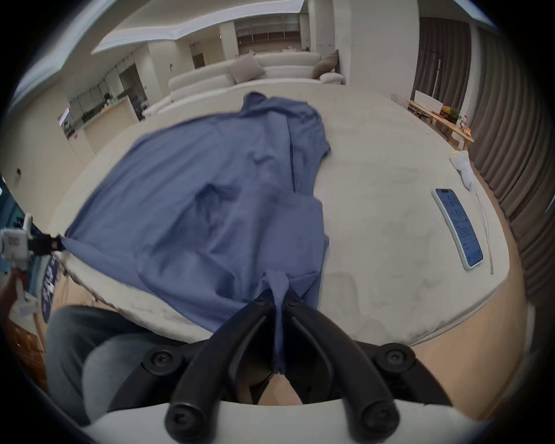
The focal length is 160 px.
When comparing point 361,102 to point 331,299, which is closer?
point 331,299

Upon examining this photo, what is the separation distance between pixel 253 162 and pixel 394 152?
0.264 metres

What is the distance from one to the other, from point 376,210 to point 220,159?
0.790 ft

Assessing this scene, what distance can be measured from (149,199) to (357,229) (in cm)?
29.7

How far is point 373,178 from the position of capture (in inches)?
8.26

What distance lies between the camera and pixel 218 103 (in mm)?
520

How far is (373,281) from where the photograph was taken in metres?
0.137

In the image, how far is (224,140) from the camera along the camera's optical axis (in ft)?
0.963

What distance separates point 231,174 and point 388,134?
354 millimetres

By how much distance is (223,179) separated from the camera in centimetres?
21.5

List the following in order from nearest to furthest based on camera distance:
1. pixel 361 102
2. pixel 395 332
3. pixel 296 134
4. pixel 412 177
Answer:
pixel 395 332
pixel 412 177
pixel 296 134
pixel 361 102

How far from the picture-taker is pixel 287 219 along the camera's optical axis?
167 millimetres

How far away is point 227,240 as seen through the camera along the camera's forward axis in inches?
6.30

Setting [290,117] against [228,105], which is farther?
[228,105]

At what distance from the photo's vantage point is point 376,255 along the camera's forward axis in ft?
0.490

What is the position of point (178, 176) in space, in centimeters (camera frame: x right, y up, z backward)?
(-15.4, 7.1, -22.1)

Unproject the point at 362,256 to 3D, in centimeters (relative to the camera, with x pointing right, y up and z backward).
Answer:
(8.7, -3.5, -15.2)

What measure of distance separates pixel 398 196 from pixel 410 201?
21 millimetres

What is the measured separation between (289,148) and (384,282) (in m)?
0.225

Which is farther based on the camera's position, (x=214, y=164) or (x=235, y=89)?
(x=235, y=89)

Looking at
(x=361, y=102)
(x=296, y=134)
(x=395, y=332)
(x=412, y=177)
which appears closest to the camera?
(x=395, y=332)

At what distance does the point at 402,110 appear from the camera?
0.431m

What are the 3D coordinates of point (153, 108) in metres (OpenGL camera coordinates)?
(-1.766, 1.626, -1.539)
